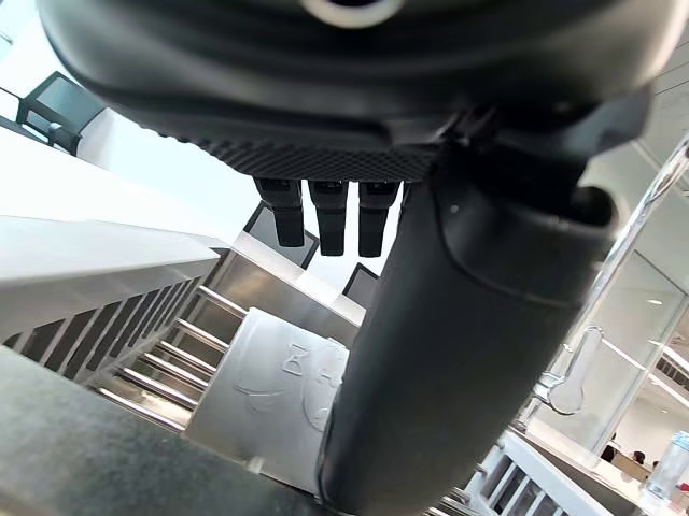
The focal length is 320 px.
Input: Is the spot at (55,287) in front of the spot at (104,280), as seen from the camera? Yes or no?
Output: Yes
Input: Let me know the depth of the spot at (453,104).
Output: 1.8 inches
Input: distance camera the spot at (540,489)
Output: 11.8 inches
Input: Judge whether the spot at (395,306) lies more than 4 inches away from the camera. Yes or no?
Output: No
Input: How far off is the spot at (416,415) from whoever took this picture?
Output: 2.5 inches
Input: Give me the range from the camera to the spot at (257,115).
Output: 1.9 inches
